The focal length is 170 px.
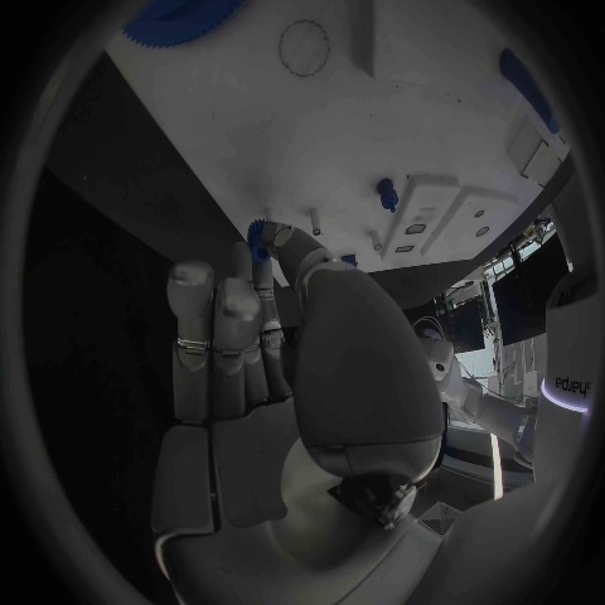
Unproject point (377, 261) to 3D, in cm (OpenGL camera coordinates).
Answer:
(11.7, 4.9, -23.6)

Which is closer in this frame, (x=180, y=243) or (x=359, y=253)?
(x=180, y=243)

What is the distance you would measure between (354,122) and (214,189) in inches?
4.10

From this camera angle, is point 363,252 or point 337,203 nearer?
point 337,203

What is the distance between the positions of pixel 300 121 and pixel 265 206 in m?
0.066

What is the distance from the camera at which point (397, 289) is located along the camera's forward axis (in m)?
0.371

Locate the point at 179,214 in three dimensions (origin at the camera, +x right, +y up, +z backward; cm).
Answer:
(-11.0, 6.5, -12.4)

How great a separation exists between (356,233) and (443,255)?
0.175 m

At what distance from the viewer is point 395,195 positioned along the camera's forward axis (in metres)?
0.111

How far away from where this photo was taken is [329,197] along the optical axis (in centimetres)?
12.9

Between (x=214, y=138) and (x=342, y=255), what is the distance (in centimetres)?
18.0

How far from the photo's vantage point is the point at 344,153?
9.4 cm

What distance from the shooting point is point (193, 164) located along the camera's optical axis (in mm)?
86

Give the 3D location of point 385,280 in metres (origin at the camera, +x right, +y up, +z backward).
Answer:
(0.172, 0.036, -0.313)

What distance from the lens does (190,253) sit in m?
0.180

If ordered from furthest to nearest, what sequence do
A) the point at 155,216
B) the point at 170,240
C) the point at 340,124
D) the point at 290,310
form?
1. the point at 290,310
2. the point at 170,240
3. the point at 155,216
4. the point at 340,124

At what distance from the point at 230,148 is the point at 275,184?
0.132 ft

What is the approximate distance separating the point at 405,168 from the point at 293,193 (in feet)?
0.298

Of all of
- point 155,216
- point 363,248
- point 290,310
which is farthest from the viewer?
point 290,310

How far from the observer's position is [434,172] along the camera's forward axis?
97 millimetres

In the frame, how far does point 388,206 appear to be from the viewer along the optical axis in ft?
0.374

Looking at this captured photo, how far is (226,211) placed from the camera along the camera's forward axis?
12.9 cm
